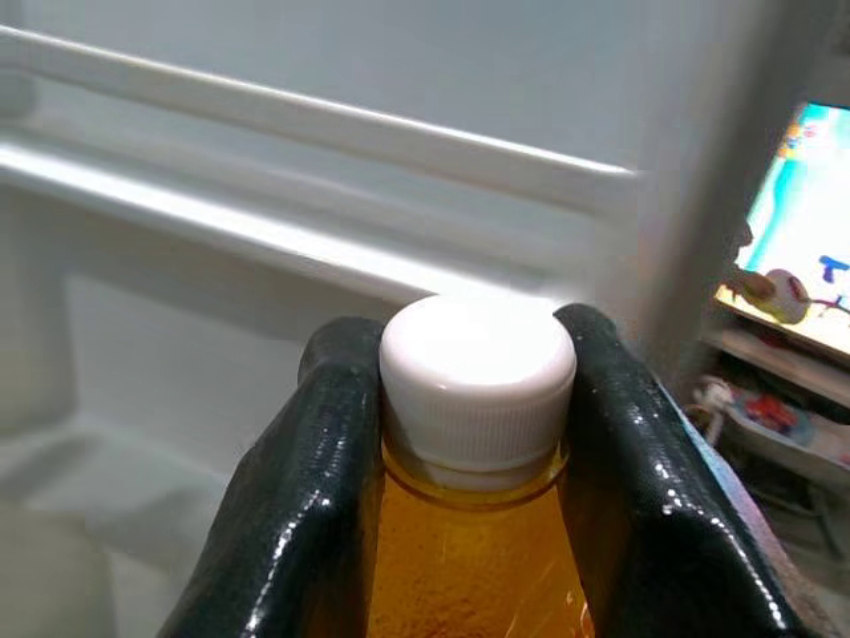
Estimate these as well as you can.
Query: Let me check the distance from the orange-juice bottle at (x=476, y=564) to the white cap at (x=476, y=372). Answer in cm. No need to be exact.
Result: 3 cm
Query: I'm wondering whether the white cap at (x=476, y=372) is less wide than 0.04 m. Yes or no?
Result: Yes
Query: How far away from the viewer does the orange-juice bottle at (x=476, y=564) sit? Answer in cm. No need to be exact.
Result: 8 cm
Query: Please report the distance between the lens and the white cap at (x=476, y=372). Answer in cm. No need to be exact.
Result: 7 cm
